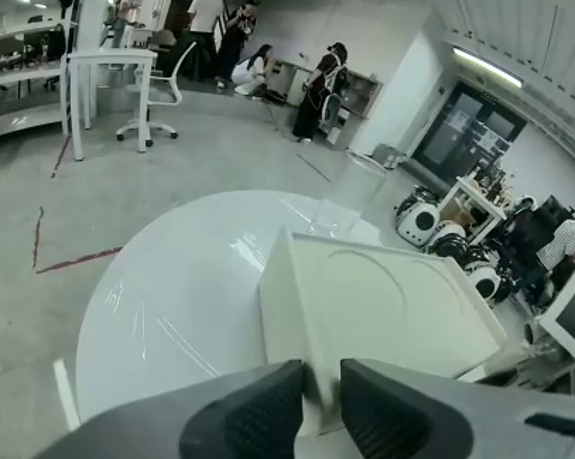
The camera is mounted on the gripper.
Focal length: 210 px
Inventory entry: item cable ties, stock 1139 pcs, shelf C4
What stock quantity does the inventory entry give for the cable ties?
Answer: 1139 pcs
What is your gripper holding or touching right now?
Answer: My gripper is at the edge of a pale rectangular box, which it seems to be gripping.
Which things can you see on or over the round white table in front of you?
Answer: A pale rectangular box and a clear cup
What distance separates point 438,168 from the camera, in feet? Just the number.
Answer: 15.1
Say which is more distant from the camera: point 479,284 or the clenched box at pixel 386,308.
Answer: point 479,284
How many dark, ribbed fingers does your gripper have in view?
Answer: There are two dark, ribbed fingers in view.
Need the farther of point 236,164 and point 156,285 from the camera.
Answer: point 236,164
